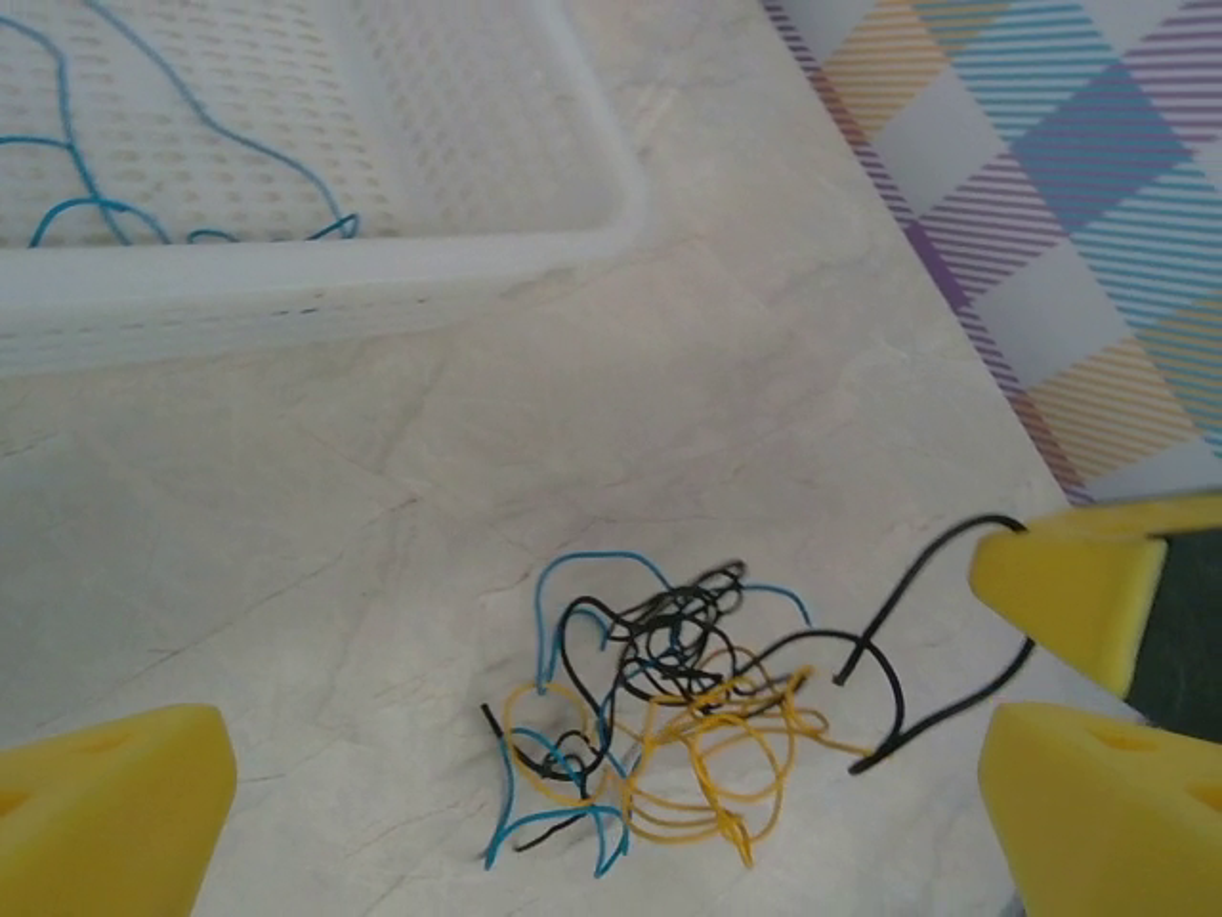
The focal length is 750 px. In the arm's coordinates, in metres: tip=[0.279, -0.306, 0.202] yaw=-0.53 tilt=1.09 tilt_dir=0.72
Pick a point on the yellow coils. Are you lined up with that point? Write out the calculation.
Yellow coils: pixel (697, 795)
Where the gripper would land if it went straight down: (300, 844)
Gap right in the image ≈ 0.149 m
Gap up in the image ≈ 0.022 m
Image right, in the arm's axes = (cos(yaw), sin(yaw)) = (cos(-0.53), sin(-0.53)) = (0.863, -0.506)
Image up, in the arm's axes = (-sin(yaw), cos(yaw)) = (0.506, 0.863)
Move = gap right × image right + gap up × image up = 0.149 × (0.863, -0.506) + 0.022 × (0.506, 0.863) = (0.140, -0.056) m
New position = tip + move = (0.279, -0.306) + (0.140, -0.056) = (0.419, -0.362) m
Distance to move = √(0.140² + (-0.056)²) = 0.151 m
Lined up (within 0.02 m)? 0.151 ≥ 0.02, so no
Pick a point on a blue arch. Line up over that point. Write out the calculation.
Blue arch: pixel (604, 556)
Where the gripper would land if it went straight down: (300, 844)
Gap right in the image ≈ 0.104 m
Gap up in the image ≈ 0.115 m
Image right, in the arm's axes = (cos(yaw), sin(yaw)) = (cos(-0.53), sin(-0.53)) = (0.863, -0.506)
Image up, in the arm's axes = (-sin(yaw), cos(yaw)) = (0.506, 0.863)
Move = gap right × image right + gap up × image up = 0.104 × (0.863, -0.506) + 0.115 × (0.506, 0.863) = (0.148, 0.047) m
New position = tip + move = (0.279, -0.306) + (0.148, 0.047) = (0.427, -0.259) m
Distance to move = √(0.148² + 0.047²) = 0.155 m
Lined up before the move (within 0.02 m)? 0.155 ≥ 0.02, so no
